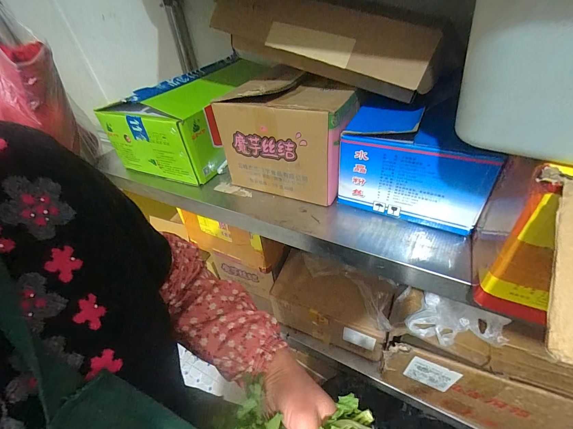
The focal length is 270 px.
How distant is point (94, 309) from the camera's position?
0.201 m

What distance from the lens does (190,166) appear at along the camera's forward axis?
0.573 metres

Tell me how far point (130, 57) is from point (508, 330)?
1.481m

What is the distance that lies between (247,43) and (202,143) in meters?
0.208

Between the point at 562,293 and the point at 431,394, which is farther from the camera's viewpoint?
the point at 431,394

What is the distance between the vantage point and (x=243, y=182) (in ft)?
1.867

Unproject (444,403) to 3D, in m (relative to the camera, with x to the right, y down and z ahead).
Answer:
(0.336, 0.403, 0.573)

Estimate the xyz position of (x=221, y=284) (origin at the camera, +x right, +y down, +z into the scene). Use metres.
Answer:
(-0.093, 0.101, 0.388)

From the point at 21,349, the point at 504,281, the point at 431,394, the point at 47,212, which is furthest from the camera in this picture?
the point at 431,394

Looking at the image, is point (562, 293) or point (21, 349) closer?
point (21, 349)

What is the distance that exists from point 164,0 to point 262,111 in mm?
720

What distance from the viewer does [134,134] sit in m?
0.581

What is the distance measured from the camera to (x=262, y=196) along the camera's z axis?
0.553 m

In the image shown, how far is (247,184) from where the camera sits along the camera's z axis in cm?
56.7

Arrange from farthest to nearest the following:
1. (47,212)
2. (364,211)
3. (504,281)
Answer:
(364,211)
(504,281)
(47,212)

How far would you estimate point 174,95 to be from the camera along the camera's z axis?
2.107 feet

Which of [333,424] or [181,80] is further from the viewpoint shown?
[181,80]

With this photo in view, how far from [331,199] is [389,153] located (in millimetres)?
137

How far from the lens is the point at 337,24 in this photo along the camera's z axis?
0.463 m

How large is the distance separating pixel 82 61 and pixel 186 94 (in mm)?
994

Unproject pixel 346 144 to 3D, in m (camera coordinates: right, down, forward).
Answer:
(0.094, -0.109, 0.419)

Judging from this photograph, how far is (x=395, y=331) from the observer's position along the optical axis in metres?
0.543

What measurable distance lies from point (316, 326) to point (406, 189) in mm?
453
